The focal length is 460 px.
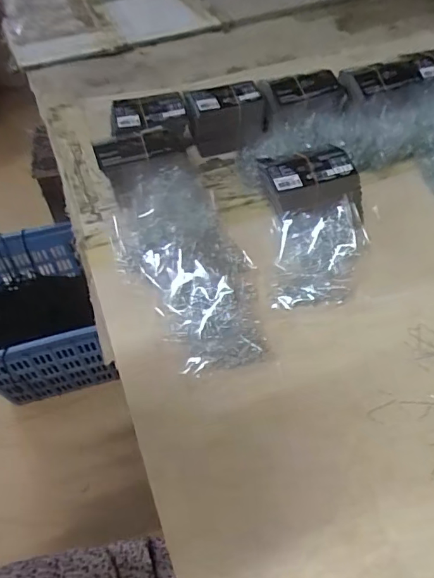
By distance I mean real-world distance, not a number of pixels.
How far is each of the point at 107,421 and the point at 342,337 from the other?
876mm

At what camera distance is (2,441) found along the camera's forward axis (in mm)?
1159

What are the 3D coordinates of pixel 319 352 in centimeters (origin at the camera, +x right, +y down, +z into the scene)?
(9.9, 6.2, 44.2)

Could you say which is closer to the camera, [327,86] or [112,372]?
[327,86]

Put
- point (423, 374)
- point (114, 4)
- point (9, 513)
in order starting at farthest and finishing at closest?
point (114, 4), point (9, 513), point (423, 374)

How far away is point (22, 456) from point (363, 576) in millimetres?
1035

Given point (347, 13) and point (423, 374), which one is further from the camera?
point (347, 13)

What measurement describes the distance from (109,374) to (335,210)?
841 mm

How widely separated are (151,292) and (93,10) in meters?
0.88

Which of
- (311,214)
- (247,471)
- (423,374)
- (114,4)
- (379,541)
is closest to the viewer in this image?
(379,541)

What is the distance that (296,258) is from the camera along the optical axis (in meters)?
0.52

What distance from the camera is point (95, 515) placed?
3.411ft

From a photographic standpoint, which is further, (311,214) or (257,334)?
(311,214)

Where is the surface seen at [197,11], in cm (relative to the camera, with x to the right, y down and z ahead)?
(-4.5, -65.0, 111.5)

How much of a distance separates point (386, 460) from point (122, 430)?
0.89m

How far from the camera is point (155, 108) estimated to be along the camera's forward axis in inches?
25.60

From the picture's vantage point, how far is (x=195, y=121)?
65.7 cm

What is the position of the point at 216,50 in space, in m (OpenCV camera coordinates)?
(-0.002, -0.502, 0.998)

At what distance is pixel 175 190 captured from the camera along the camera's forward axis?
1.853ft

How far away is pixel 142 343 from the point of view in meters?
0.47

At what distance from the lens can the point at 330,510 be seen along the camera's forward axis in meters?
0.35

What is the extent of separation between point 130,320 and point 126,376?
6.7 cm

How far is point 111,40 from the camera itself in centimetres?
99.4
